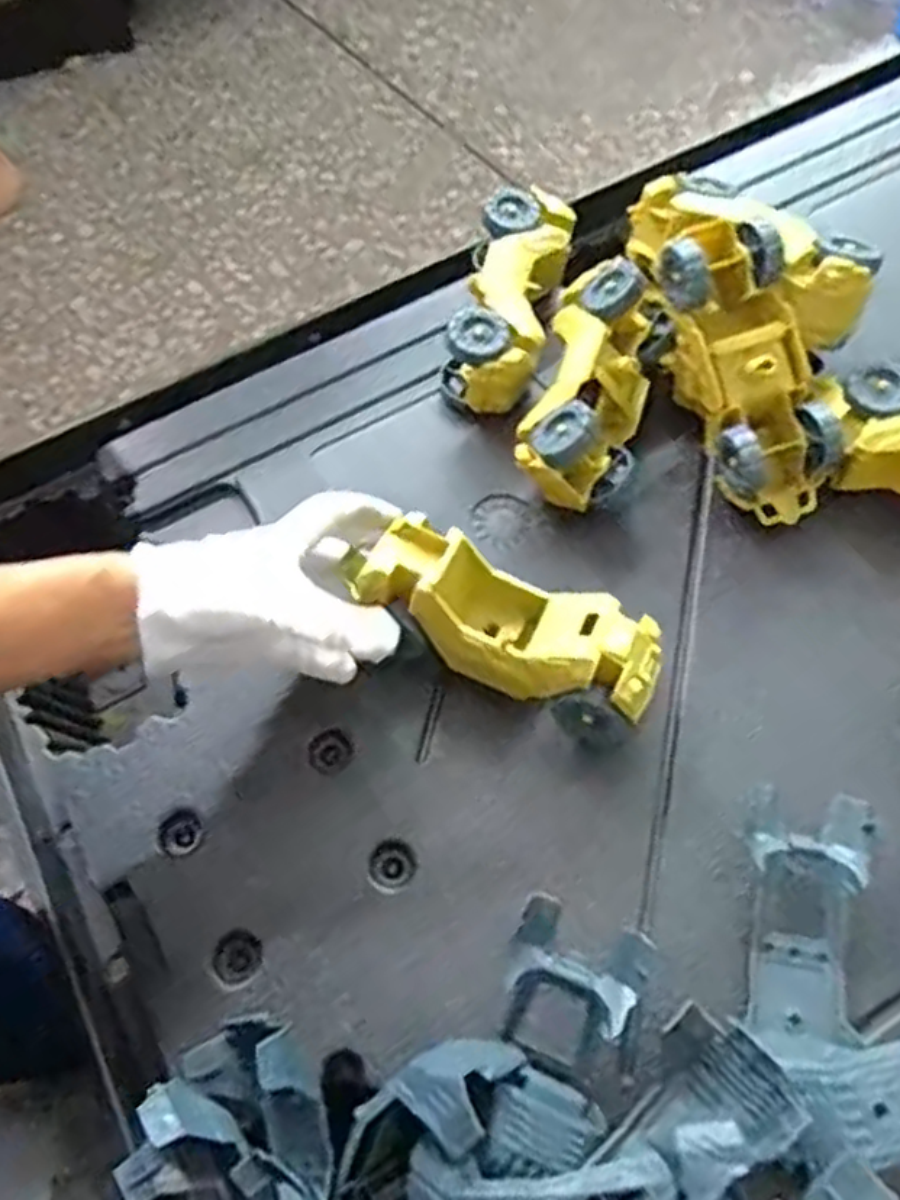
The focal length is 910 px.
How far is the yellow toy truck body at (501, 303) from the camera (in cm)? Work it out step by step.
Edges: (542, 188), (470, 415)
Physical size ≈ 16.2 cm
Apparent size = sqrt((542 - 470)^2 + (415 - 188)^2) = 238 px
Distance from the camera = focal length * physical size / apparent size = 910 * 16.2 / 238 = 61.9 cm
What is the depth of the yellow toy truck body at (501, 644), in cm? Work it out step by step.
Edges: (350, 552), (646, 712)
Physical size ≈ 18.0 cm
Apparent size = sqrt((646 - 350)^2 + (712 - 552)^2) = 336 px
Distance from the camera = focal length * physical size / apparent size = 910 * 18.0 / 336 = 48.8 cm
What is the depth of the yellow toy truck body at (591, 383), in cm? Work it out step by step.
Edges: (622, 255), (557, 508)
Physical size ≈ 16.4 cm
Apparent size = sqrt((622 - 557)^2 + (508 - 255)^2) = 261 px
Distance from the camera = focal length * physical size / apparent size = 910 * 16.4 / 261 = 57.2 cm
